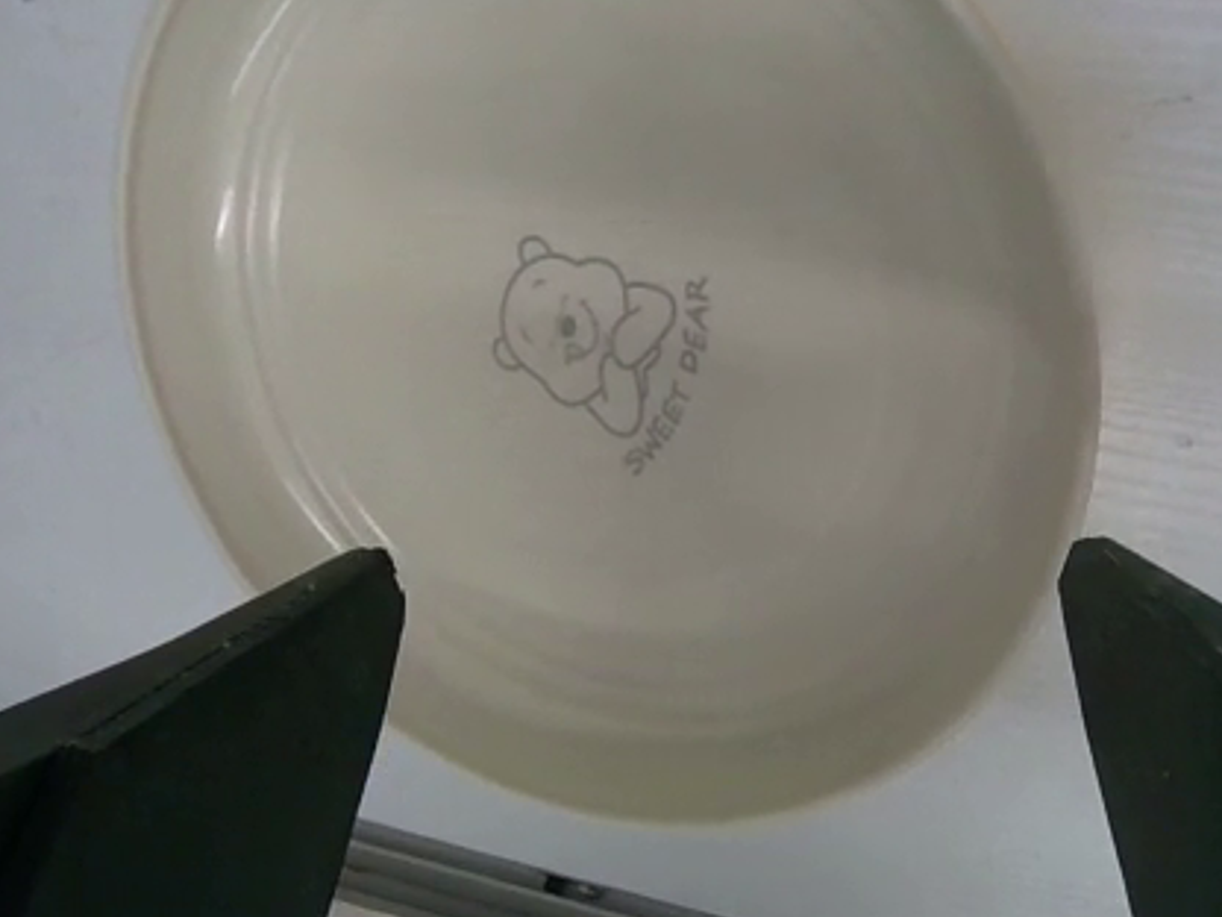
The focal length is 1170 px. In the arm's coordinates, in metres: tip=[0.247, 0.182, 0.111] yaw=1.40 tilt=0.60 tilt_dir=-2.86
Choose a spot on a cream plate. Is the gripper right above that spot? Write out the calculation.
Cream plate: at (615, 295)
Going straight down, the gripper lands at: (872, 373)
Error right in the image ≈ -0.053 m
Error up in the image ≈ 0.012 m
Image right, in the arm's axes = (cos(yaw), sin(yaw)) = (cos(1.40), sin(1.40)) = (0.170, 0.985)
Image up, in the arm's axes = (-sin(yaw), cos(yaw)) = (-0.985, 0.170)
Move = error right × image right + error up × image up = -0.053 × (0.170, 0.985) + 0.012 × (-0.985, 0.170) = (-0.021, -0.050) m
Goal = tip + move = (0.247, 0.182) + (-0.021, -0.050) = (0.226, 0.132) m
Length of the move = √((-0.021)² + (-0.050)²) = 0.054 m
Lined up (within 0.02 m)? 0.054 ≥ 0.02, so no
